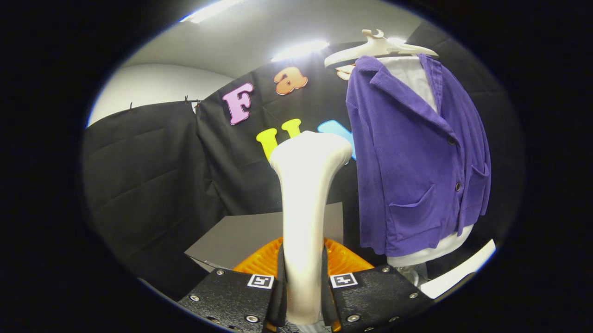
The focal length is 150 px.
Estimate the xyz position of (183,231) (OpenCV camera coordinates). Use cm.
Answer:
(-82.5, 47.6, 74.0)

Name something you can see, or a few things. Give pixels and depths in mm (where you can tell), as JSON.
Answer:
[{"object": "steamer", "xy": [306, 208], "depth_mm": 120}, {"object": "jacket", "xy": [412, 166], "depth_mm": 262}, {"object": "white shirt", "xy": [414, 76]}, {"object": "flat grey matte counter", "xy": [241, 236], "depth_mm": 429}]

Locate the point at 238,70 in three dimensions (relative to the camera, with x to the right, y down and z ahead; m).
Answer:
(-1.228, -2.323, 2.126)

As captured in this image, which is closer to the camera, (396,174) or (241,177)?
(396,174)

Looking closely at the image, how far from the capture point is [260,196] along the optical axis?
1.011 m

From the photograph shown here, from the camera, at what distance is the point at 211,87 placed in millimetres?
1673

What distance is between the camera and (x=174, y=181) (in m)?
0.769

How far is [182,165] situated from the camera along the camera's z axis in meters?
0.853

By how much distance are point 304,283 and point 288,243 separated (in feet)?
0.141

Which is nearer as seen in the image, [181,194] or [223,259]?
[223,259]

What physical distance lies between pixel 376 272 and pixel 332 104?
940 mm

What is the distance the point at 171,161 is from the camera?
77.2cm

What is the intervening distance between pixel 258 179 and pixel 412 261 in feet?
3.199

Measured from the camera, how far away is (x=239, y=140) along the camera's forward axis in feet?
3.194

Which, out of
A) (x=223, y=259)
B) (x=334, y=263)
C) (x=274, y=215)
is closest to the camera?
(x=334, y=263)

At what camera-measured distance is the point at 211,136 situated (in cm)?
99.5

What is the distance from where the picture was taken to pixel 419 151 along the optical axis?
0.817 feet

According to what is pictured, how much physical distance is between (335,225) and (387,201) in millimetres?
150
